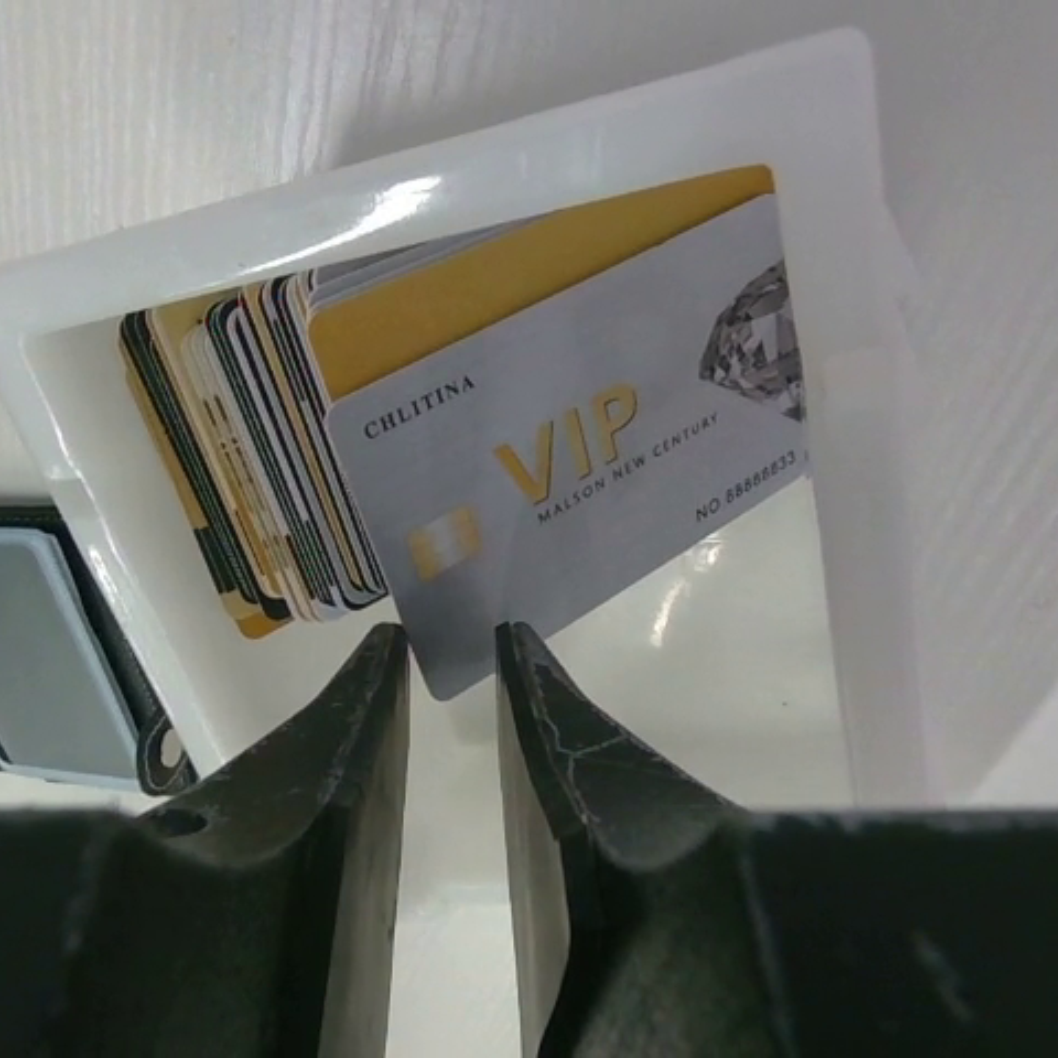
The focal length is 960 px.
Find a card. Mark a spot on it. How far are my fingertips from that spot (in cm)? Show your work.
Where the fingertips would meet: pixel (449, 639), depth ≈ 15.0 cm
Card: pixel (558, 446), depth ≈ 14.6 cm
Ahead = object depth - fingertip depth = 14.6 - 15.0 = -0.4 cm
Right of the fingertips ≈ 1.7 cm
Down from the fingertips ≈ -3.0 cm
Total distance = √(ahead² + right² + down²) = √((-0.4)² + 1.7² + (-3.0)²) = 3.5 cm
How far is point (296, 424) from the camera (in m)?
0.143
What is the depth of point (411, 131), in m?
0.184
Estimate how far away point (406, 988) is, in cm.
33.5
